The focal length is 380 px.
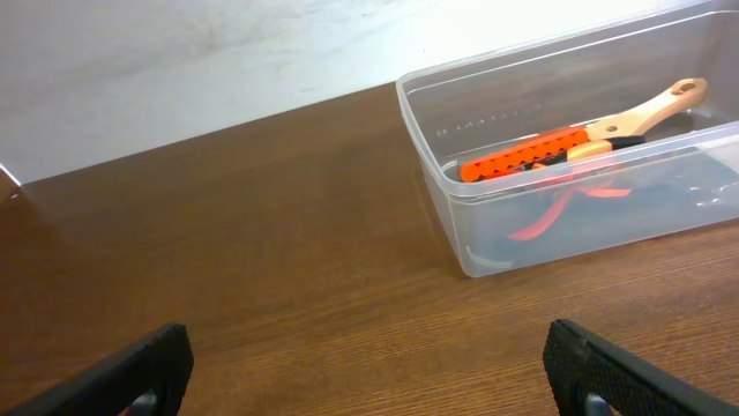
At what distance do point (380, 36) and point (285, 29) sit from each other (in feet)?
0.451

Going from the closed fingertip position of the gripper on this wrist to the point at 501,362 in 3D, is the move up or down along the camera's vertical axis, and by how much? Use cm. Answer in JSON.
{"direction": "down", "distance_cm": 6.2}

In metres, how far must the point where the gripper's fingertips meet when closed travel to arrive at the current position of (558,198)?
0.176

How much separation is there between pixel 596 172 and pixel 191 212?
0.416 m

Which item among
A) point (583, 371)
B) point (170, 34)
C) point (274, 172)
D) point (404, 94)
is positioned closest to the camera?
point (583, 371)

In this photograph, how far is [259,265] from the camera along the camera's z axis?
0.348 metres

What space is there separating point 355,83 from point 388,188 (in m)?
0.273

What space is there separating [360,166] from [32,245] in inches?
16.87

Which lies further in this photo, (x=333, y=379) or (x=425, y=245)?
(x=425, y=245)

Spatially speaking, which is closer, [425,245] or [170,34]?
[425,245]

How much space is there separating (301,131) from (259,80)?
116mm

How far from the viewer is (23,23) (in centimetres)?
49.3

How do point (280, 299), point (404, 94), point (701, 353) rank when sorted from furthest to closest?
1. point (404, 94)
2. point (280, 299)
3. point (701, 353)

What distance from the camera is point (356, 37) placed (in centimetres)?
55.2

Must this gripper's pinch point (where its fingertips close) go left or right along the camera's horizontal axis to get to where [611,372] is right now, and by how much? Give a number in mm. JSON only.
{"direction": "right", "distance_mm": 47}

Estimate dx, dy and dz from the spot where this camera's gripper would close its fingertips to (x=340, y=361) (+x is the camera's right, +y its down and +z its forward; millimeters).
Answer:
(-21, 71, 163)

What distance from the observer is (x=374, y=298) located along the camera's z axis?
0.291m

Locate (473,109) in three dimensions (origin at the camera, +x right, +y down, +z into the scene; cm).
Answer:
(9.8, -9.6, 35.7)

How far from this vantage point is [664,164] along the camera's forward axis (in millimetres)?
216

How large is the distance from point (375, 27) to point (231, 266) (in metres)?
0.398

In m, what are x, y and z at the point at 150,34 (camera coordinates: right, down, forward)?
(-0.306, -0.244, 0.516)

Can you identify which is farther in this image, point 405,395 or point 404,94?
point 404,94

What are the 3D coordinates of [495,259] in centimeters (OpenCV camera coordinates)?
(8.9, 3.6, 26.7)

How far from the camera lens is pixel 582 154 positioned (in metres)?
0.329

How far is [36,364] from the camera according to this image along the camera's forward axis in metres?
0.318

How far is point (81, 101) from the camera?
56.0 centimetres

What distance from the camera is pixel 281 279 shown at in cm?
32.9
